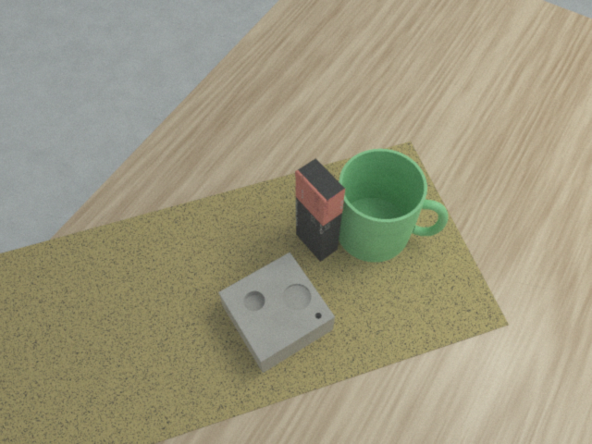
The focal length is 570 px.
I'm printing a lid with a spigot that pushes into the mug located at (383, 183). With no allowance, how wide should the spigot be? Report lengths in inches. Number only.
3.1
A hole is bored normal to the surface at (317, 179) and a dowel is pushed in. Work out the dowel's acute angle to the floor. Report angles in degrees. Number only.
90
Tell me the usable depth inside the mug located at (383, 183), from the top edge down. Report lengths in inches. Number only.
3.4
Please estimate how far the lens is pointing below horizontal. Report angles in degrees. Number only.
60
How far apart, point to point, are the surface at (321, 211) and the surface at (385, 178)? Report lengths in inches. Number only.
4.7
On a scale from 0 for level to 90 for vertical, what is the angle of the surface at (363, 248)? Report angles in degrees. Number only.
88
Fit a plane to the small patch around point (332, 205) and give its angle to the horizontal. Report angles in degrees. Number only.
90
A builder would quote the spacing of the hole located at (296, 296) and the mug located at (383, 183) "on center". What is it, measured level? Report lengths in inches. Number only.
5.0
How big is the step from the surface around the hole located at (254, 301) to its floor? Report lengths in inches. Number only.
0.4
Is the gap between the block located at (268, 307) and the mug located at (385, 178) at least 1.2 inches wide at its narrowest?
yes
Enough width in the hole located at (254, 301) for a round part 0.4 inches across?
yes
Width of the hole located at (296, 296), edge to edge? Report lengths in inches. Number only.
1.1
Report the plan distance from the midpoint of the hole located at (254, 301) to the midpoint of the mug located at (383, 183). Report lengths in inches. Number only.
6.3
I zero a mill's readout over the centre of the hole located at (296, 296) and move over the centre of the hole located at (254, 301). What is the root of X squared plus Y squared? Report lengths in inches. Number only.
1.6
